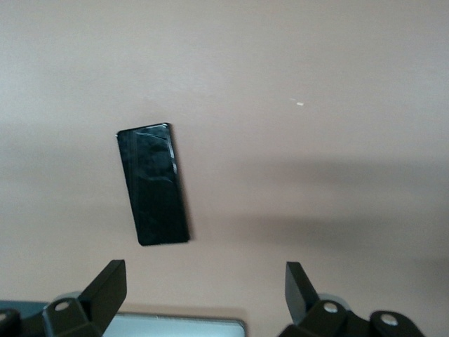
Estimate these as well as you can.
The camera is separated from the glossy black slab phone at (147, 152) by 35.1 cm.
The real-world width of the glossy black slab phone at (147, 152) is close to 7.2 cm.
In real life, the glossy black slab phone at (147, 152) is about 15.8 cm long.
